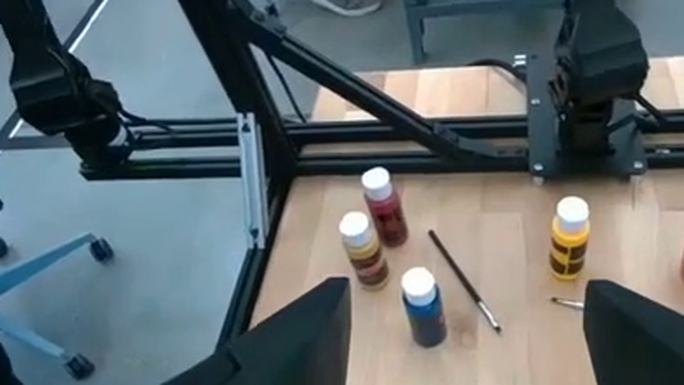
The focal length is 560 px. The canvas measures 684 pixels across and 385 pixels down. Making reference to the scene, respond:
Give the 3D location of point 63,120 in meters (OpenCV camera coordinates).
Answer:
(-0.324, -0.084, 0.716)

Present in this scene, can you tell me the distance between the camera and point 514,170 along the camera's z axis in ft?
2.082

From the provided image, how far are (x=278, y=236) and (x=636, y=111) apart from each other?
439 mm

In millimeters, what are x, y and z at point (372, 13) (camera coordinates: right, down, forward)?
(135, -755, 2395)

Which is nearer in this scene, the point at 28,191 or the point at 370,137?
the point at 370,137

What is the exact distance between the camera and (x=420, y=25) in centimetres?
198.5

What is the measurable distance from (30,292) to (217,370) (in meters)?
2.051

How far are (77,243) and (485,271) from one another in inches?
62.03

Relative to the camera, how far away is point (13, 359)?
1724mm

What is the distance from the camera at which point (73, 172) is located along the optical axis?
2.194 metres

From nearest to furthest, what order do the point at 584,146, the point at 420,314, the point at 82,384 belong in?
the point at 420,314
the point at 584,146
the point at 82,384

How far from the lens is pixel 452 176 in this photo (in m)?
0.656

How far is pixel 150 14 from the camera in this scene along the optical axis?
9.240 feet

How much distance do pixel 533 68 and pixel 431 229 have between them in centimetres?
26.4

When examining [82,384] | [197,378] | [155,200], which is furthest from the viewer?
[155,200]

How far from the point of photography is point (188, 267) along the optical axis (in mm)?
1772

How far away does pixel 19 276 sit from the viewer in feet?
5.677

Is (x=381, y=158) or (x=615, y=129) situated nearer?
(x=615, y=129)

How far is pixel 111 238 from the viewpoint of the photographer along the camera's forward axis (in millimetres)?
1932

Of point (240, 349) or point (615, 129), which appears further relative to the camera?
point (615, 129)

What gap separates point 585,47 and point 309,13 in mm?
2147

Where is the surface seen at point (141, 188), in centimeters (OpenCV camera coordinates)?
(-67.8, -1.3, 204.9)

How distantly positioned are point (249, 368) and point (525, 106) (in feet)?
2.246
